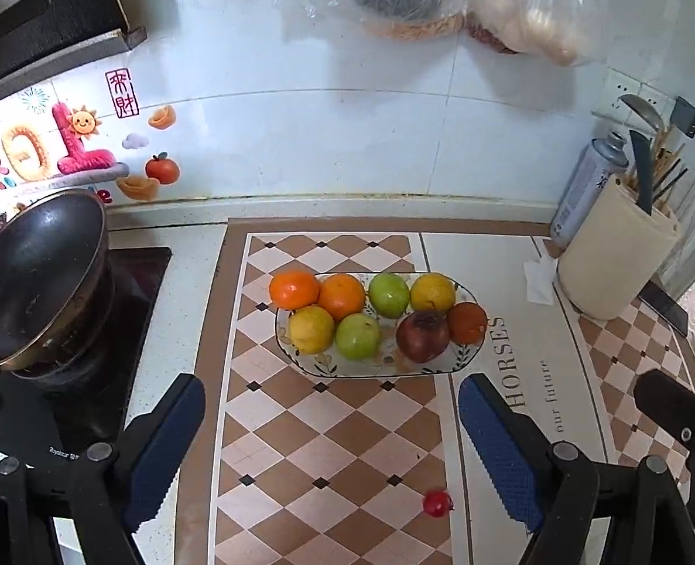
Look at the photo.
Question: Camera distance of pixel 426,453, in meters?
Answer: 0.384 meters

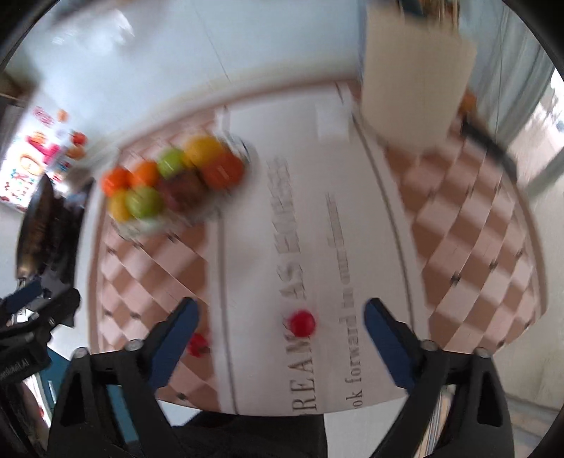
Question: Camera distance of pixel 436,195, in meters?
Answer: 0.243 meters

